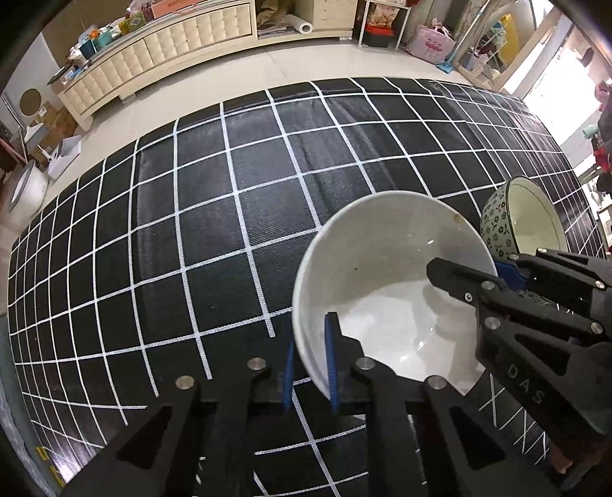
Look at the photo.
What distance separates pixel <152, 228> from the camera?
0.157 metres

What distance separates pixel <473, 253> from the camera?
0.109 metres

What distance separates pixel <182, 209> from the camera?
0.162 metres

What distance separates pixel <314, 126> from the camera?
0.190 metres

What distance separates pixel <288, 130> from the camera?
0.187 metres

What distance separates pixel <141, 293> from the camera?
0.143 metres

